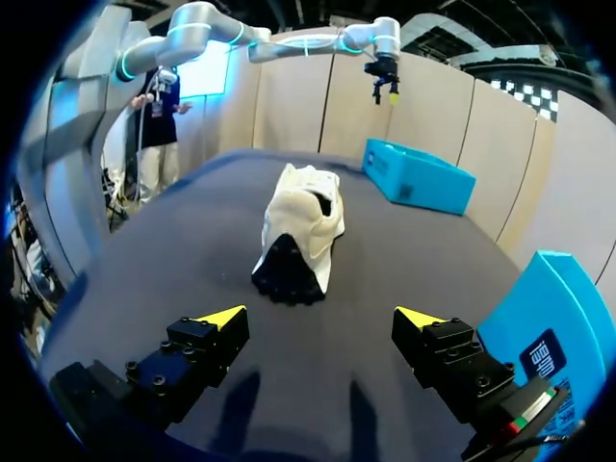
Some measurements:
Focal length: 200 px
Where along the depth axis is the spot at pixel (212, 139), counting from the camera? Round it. 6 ft.
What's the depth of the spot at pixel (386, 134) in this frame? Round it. 6 ft.
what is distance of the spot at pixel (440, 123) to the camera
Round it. 5 ft.
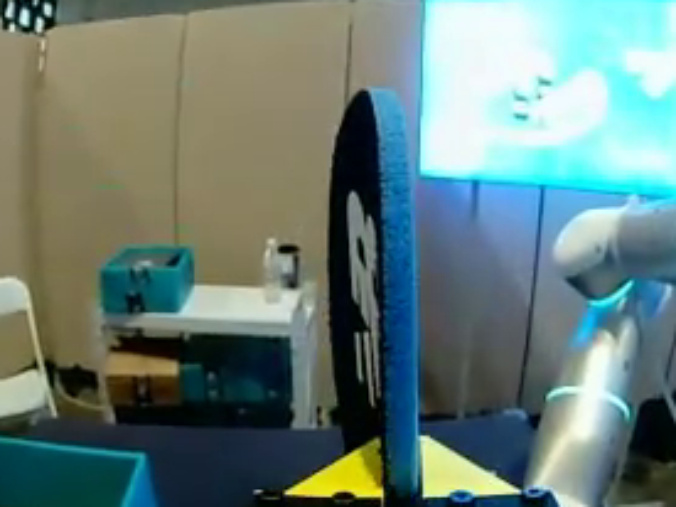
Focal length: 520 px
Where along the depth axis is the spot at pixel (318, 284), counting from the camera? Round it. 7 ft.
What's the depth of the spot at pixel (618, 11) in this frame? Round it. 4 ft.
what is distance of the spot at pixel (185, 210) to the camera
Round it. 7 ft.
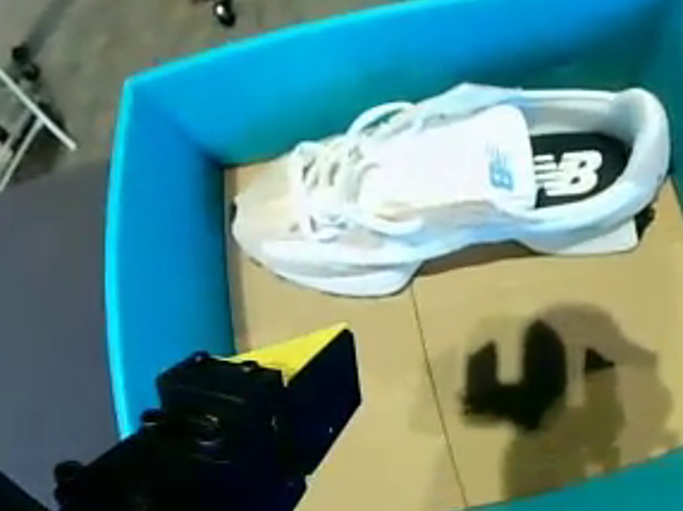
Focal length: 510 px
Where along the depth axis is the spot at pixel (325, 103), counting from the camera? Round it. 1 ft.
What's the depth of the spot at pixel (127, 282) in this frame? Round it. 1 ft.
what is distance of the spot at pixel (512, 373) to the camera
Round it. 1 ft.
